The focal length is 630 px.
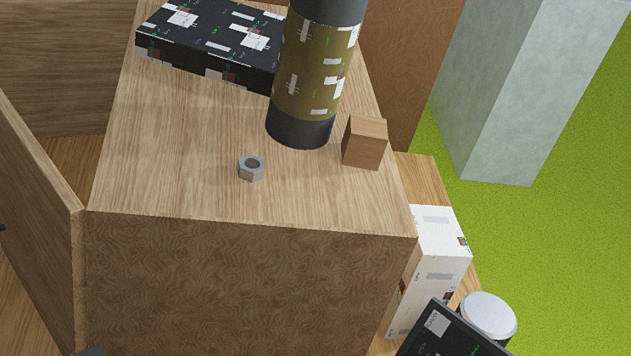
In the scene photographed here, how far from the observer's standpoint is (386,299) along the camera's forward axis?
0.688 meters

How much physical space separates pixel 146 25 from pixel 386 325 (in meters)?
0.499

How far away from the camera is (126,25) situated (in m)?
0.955

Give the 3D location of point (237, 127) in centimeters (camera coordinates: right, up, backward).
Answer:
(-8.7, 5.7, -70.7)

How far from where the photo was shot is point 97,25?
3.068ft

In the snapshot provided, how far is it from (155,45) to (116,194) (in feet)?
0.811

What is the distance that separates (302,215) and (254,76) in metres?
0.216

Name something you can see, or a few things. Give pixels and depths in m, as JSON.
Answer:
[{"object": "book", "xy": [214, 40], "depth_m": 0.776}, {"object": "nut", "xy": [250, 168], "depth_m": 0.635}, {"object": "box", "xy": [427, 268], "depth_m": 0.781}, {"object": "block", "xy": [364, 142], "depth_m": 0.675}]

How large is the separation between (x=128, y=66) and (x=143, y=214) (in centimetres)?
25.4

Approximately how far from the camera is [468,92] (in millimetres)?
2827

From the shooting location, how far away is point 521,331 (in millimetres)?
2215

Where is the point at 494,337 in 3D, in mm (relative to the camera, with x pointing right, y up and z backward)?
(216, -192, -769)

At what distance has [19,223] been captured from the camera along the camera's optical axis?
2.359 feet

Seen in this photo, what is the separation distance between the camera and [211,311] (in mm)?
671

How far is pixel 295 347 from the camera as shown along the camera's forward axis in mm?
728
